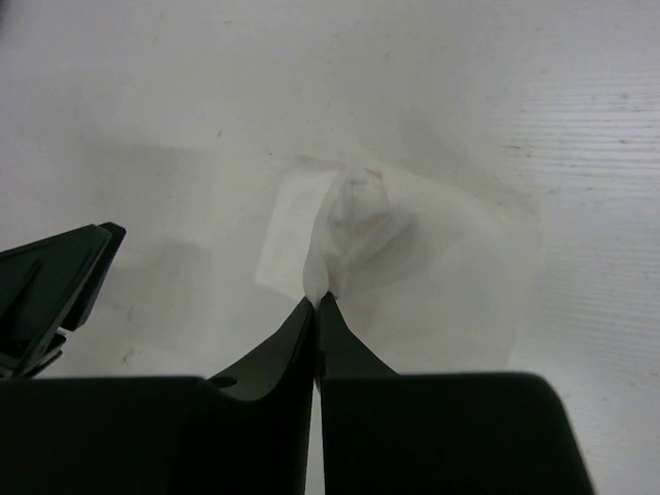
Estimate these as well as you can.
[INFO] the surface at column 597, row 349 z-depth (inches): 8.9
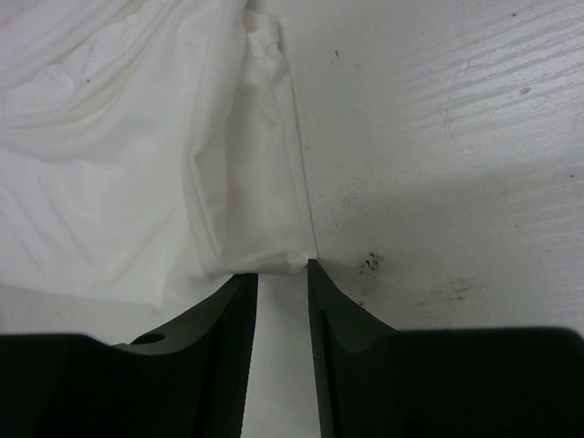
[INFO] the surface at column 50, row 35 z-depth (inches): 8.4
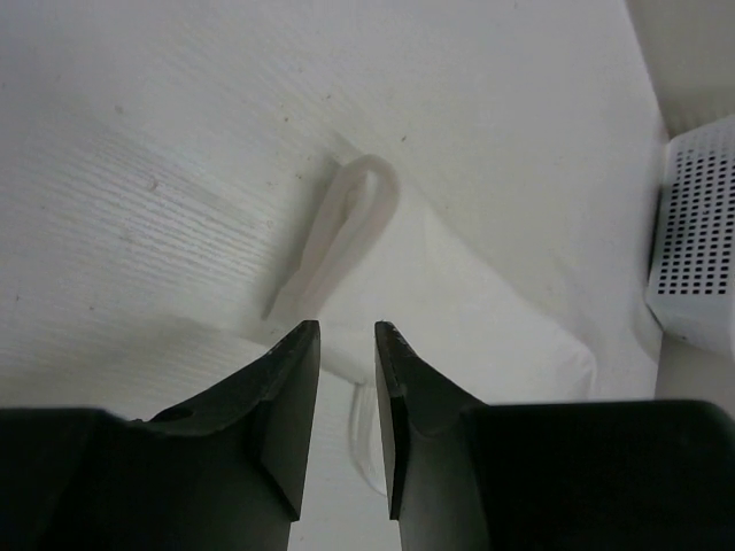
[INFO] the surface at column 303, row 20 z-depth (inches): 7.8
